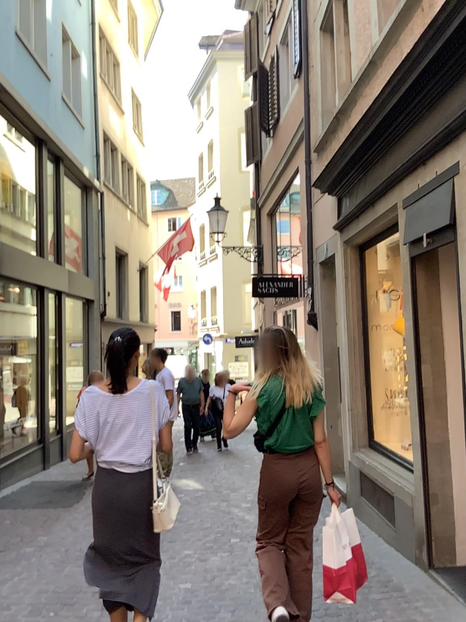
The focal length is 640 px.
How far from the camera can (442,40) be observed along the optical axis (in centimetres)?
334

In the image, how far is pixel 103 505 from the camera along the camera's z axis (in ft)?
10.2

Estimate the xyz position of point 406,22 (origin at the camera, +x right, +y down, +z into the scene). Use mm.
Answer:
(1078, -1791, 3935)

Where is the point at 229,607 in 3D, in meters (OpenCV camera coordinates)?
(-0.02, 1.77, 3.84)

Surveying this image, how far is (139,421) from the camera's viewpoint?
313 cm

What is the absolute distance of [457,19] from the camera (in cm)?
313

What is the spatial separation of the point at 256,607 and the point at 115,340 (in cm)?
194

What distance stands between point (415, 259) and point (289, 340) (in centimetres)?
162

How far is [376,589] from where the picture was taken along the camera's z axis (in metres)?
4.04

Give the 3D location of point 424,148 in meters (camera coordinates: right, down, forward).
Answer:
(1.16, -0.99, 3.85)

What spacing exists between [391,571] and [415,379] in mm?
1323

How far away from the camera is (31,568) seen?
15.5 feet

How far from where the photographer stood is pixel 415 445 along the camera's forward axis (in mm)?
4492

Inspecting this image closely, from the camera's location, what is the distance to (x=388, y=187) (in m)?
4.82

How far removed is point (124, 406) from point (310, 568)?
4.37 feet

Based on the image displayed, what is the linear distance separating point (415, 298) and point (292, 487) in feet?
6.03

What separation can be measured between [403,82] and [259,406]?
2.15 meters

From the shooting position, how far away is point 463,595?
3826 millimetres
